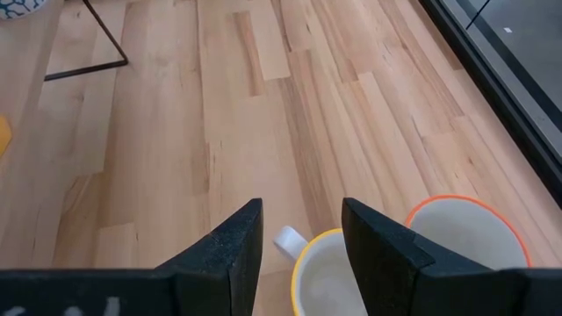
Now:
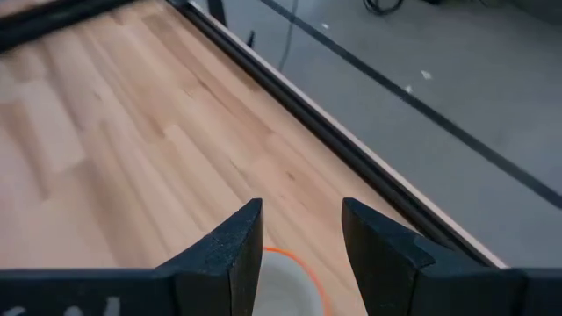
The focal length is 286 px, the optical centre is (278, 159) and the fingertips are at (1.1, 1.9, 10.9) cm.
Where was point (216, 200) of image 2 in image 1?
[392, 154]
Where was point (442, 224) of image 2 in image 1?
out of view
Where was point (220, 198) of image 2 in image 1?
[396, 154]
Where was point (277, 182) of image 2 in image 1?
[455, 159]
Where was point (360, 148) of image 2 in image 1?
[557, 153]
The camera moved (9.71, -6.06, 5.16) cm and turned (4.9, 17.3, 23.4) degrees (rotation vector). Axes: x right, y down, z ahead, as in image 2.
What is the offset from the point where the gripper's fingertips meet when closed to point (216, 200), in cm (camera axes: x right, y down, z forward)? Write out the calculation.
Match in image 1: (392, 154)
Lens distortion: small
Corrected for the turn = (392, 154) rotated by (-4.9, -17.3, -23.4) degrees = (297, 152)
Parallax in x = 297 - 216 = 81 px
Pixels from centre = 297 - 278 = 19 px
Depth = (focal length * move right - pixels from centre * move ahead) / parallax = (286 * 9.71 - 19 * 5.16) / 81 = (2777.06 - 98.04) / 81 = 2679.02 / 81 = 33.1 cm
Right of the camera = (x - centre x) * depth / focal length = (216 - 278) * 33.1 / 286 = -7.2 cm
Down from the camera = (y - centre y) * depth / focal length = (200 - 159) * 33.1 / 286 = 4.7 cm
Offset = (right, down, depth) - fingertips = (-7.2, 4.7, 33.1) - (1.1, 1.9, 10.9) = (-8.3, 2.8, 22.2) cm
Between the fingers? no
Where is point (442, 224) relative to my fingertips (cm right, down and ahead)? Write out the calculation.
Match in image 1: out of view, so can't triangulate
Depth ≈ 31.1 cm
Right of the camera ≈ 18.0 cm
Down from the camera ≈ 7.1 cm
Offset = (right, down, depth) - fingertips = (18.0, 7.1, 31.1) - (1.1, 1.9, 10.9) = (16.9, 5.2, 20.2) cm
Between the fingers? no
